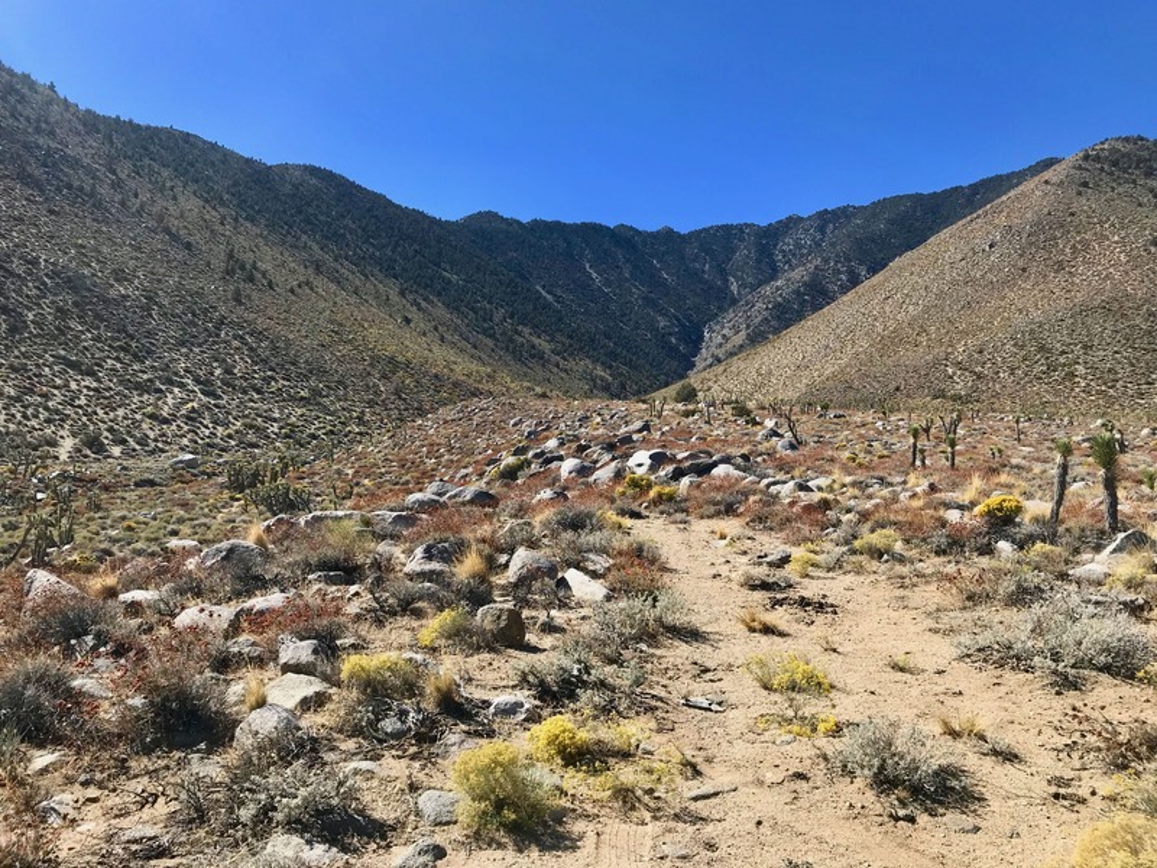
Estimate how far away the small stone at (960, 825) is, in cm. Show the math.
Edge pixels: (944, 823), (978, 825)
True span ~ 25.4 cm
Apparent span = sqrt((978 - 944)**2 + (825 - 823)**2) = 34 px
Focal length ~ 660 px
Distance = focal length * true span / apparent span = 660 * 25.4 / 34 = 493.1 cm
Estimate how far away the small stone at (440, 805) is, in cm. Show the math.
Edge pixels: (415, 805), (458, 805)
True span ~ 32.1 cm
Apparent span = 458 - 415 = 43 px
Distance = focal length * true span / apparent span = 660 * 32.1 / 43 = 492.7 cm
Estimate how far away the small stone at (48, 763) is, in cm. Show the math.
Edge pixels: (27, 771), (63, 752)
True span ~ 33.4 cm
Apparent span = sqrt((63 - 27)**2 + (771 - 752)**2) = 41 px
Distance = focal length * true span / apparent span = 660 * 33.4 / 41 = 537.7 cm
